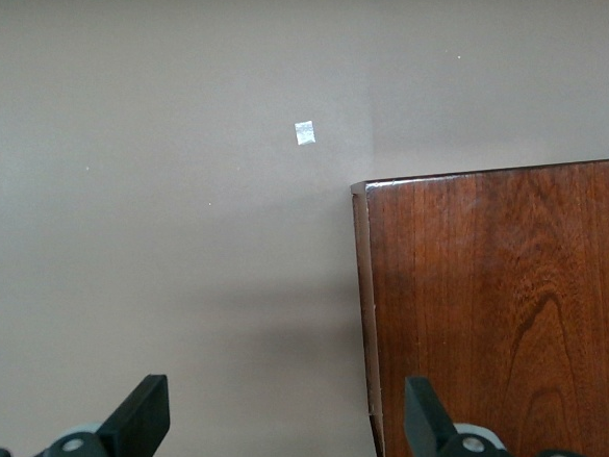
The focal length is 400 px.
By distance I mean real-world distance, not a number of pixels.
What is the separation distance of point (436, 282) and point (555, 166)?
0.144 m

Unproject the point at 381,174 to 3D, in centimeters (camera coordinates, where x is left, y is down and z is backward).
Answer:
(-10.6, -7.4, -55.8)

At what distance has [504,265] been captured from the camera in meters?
0.353

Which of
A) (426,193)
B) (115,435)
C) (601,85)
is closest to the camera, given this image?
(115,435)

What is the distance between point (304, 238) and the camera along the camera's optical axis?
0.569m

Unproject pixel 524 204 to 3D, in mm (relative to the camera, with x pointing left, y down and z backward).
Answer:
(-191, -21, -348)

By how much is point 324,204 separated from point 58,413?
51.6 centimetres

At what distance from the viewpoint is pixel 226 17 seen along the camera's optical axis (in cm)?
54.9

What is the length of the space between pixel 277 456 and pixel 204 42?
607mm

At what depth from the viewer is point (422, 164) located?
555mm

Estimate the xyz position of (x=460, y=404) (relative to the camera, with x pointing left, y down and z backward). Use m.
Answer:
(-0.143, 0.162, -0.363)

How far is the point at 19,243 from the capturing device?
588 millimetres

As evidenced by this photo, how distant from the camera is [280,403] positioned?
1.934ft

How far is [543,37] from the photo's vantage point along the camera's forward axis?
1.753 feet

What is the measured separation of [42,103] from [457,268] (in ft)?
1.929

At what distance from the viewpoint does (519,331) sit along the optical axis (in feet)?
1.170

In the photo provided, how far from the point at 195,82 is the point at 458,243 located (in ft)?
1.348

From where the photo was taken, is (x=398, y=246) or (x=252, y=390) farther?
(x=252, y=390)

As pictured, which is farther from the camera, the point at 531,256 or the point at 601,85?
the point at 601,85

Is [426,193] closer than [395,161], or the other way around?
[426,193]

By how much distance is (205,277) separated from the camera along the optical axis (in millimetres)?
580

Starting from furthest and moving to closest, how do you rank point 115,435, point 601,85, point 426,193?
1. point 601,85
2. point 426,193
3. point 115,435

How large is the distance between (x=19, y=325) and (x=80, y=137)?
0.297 m
